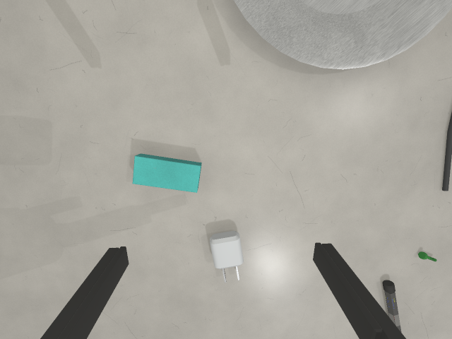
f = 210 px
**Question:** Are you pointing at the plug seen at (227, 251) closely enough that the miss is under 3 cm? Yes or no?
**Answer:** no

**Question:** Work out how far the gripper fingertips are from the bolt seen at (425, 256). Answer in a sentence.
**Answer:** Distance is 23.7 cm.

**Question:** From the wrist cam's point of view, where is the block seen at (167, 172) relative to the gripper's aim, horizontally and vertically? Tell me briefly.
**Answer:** 4.3 cm left and 0.8 cm up, roughly.

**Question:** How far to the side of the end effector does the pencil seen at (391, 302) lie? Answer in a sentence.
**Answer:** It's 17.3 cm right.

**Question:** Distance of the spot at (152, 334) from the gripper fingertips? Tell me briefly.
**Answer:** About 20.3 cm.

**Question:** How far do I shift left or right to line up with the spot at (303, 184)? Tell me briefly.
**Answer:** Should be 7.5 cm right.

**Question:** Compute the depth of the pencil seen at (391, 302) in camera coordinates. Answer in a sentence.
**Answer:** The depth is 21.9 cm.

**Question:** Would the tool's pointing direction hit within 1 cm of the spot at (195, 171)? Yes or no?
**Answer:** no

